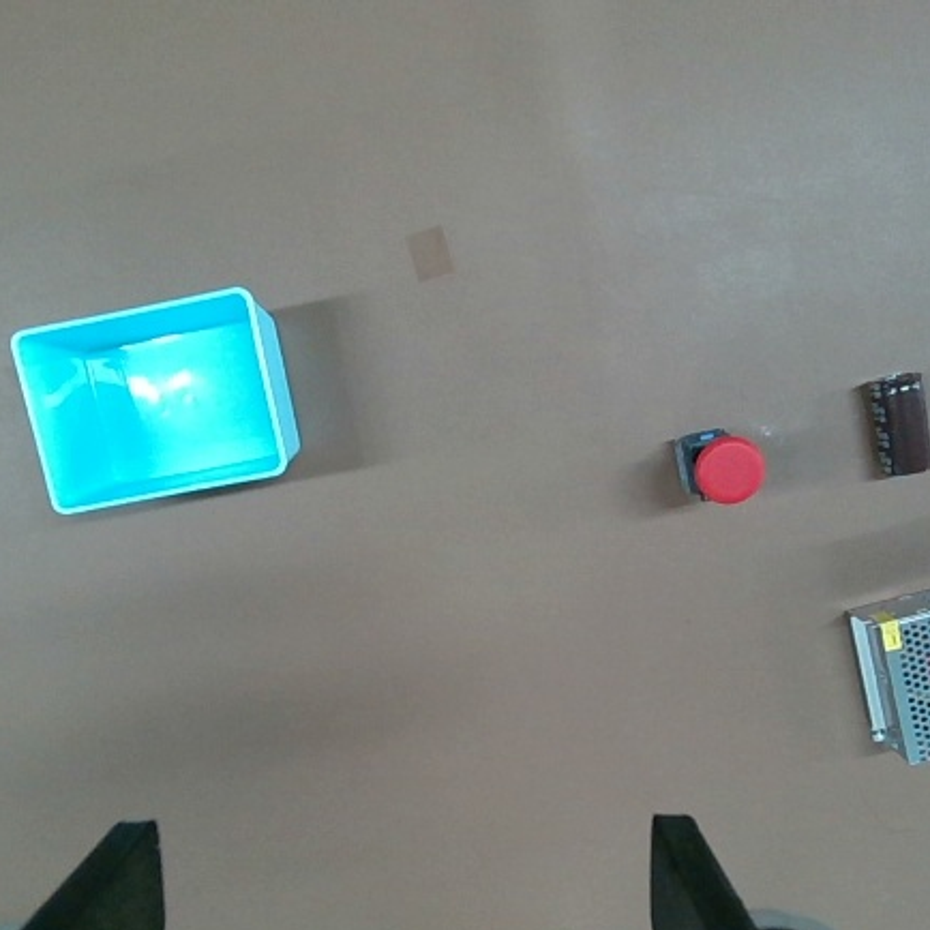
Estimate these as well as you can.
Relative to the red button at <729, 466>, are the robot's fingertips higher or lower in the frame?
Lower.

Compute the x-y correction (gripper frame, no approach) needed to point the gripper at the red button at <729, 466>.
Right by 6 inches; up by 3 inches.

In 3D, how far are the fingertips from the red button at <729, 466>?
14 inches.

